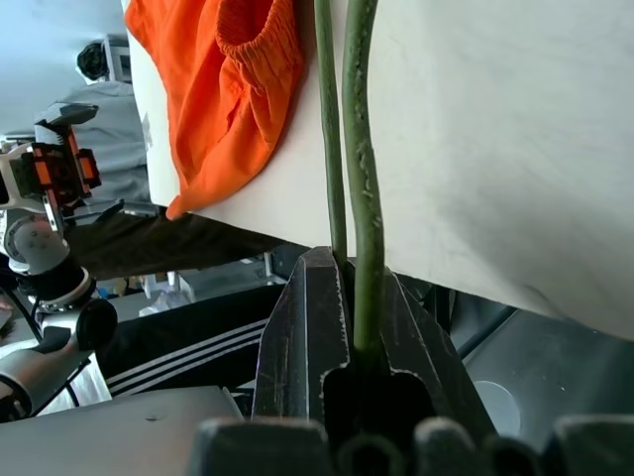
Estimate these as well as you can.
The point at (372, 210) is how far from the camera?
About 6.2 cm.

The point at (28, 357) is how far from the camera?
About 41.2 cm.

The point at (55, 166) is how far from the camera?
About 36.5 cm.

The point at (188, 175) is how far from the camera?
About 37.4 cm.

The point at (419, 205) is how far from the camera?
About 14.0 cm.

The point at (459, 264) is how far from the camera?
About 13.0 cm.

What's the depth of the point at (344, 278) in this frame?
About 8.1 cm.

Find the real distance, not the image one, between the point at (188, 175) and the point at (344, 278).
About 32.6 cm.

